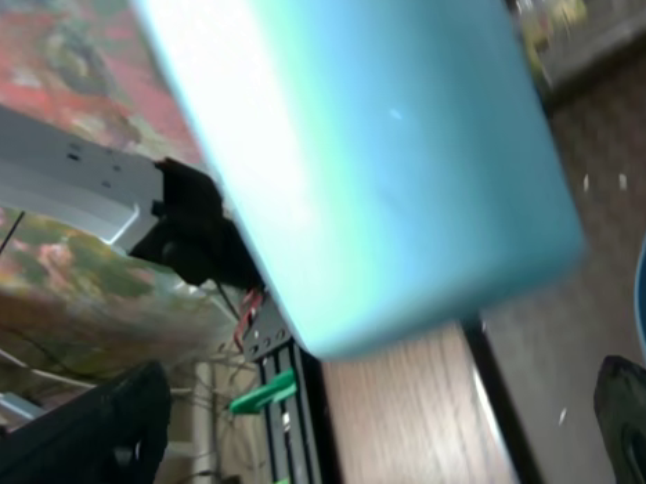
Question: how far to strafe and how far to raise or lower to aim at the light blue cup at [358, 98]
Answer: 0.2 cm to the left / 6.2 cm up

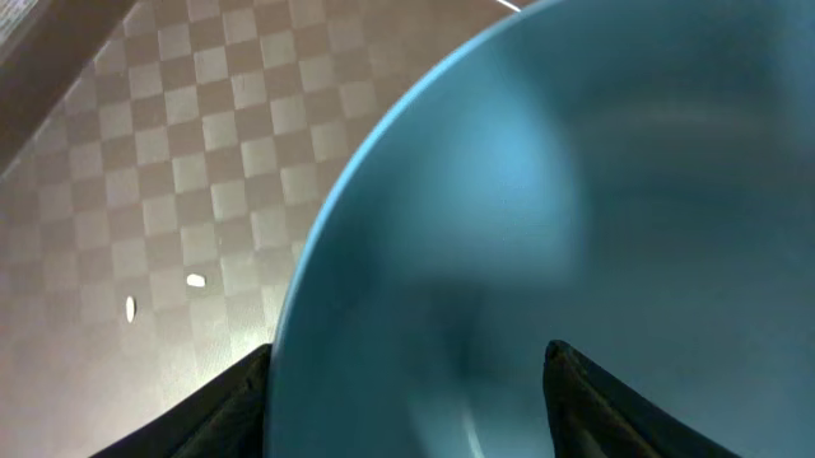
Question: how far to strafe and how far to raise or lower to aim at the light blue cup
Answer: 4.9 cm to the right / 2.7 cm up

